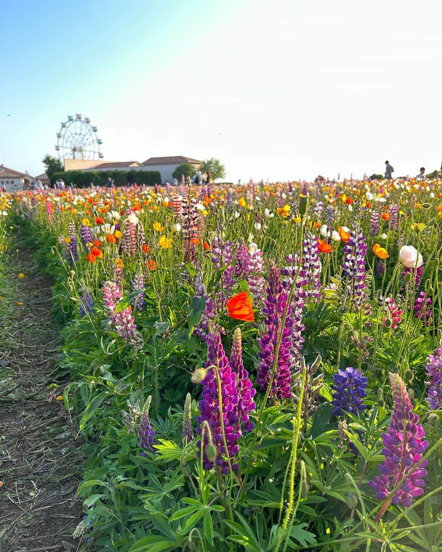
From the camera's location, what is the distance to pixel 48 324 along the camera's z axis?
14.6ft

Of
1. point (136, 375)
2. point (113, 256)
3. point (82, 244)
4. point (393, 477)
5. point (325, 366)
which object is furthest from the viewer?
point (82, 244)

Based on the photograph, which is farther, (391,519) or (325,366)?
(325,366)

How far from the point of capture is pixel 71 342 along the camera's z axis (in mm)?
3385

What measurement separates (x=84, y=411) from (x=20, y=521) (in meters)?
0.86

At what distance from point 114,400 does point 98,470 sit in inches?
17.8

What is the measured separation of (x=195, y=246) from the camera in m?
3.64

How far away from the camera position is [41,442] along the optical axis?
2691mm

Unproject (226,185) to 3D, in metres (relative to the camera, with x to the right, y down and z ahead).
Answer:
(0.17, -2.82, 12.66)

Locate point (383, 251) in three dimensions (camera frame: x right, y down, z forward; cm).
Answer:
(98, -15, 243)

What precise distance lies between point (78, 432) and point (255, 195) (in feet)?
22.2

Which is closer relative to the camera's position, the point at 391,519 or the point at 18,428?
the point at 391,519

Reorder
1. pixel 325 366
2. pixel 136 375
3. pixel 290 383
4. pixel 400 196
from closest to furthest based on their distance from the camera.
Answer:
1. pixel 290 383
2. pixel 325 366
3. pixel 136 375
4. pixel 400 196

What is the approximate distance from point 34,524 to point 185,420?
1.33 meters

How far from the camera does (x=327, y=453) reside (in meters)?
1.42

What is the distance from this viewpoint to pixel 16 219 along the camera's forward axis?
11.5 m

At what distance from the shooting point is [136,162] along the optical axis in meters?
57.8

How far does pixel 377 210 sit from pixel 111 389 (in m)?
5.37

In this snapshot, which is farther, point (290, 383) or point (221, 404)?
point (290, 383)

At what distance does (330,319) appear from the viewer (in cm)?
259

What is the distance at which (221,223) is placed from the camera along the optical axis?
9.91 feet

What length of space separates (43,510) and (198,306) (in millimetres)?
1427

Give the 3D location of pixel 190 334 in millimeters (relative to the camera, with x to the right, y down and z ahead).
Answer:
(-148, 280, 1941)
